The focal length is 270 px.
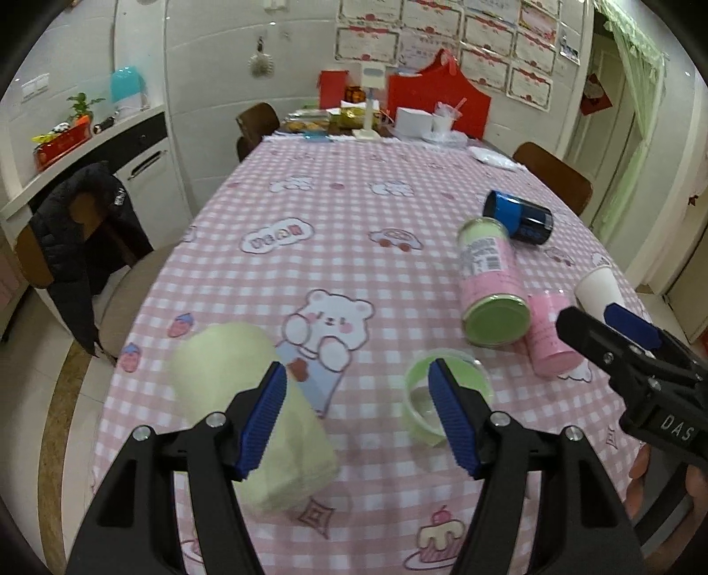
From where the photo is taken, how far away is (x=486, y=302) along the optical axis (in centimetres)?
20.3

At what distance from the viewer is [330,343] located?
0.768 feet

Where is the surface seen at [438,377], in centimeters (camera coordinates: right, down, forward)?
(3.4, 3.4, 10.7)

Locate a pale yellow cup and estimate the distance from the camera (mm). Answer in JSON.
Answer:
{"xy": [228, 368], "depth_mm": 128}

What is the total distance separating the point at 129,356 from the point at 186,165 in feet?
4.524

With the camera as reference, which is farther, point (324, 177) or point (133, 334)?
point (324, 177)

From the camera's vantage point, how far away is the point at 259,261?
298 millimetres

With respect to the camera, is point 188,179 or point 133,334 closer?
point 133,334

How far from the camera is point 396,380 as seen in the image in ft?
0.703

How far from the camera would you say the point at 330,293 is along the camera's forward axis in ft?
0.894

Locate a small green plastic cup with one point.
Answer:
(425, 412)

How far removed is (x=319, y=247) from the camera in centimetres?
32.2

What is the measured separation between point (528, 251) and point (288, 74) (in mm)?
1169

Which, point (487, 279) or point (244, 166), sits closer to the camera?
point (487, 279)

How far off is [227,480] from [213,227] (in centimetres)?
36.1

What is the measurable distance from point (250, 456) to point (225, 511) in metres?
0.027

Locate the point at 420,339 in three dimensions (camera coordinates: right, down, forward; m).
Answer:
(0.059, 0.039, 0.244)

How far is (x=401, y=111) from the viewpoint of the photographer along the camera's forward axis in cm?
72.2

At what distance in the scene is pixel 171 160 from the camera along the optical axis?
103.9cm

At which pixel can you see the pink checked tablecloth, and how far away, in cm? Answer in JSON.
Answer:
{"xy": [336, 248], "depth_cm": 32.3}
